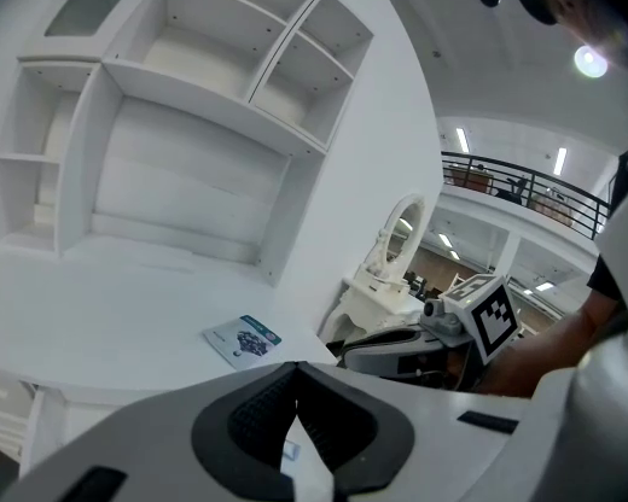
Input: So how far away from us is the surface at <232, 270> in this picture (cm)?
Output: 64.7 centimetres
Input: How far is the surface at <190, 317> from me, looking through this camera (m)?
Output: 0.315 metres
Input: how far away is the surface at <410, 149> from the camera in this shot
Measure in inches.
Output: 49.4 inches
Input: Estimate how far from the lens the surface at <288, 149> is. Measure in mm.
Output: 652 millimetres
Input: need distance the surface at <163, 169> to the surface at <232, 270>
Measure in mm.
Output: 455 millimetres
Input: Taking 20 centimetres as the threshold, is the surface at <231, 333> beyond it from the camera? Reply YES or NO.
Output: YES
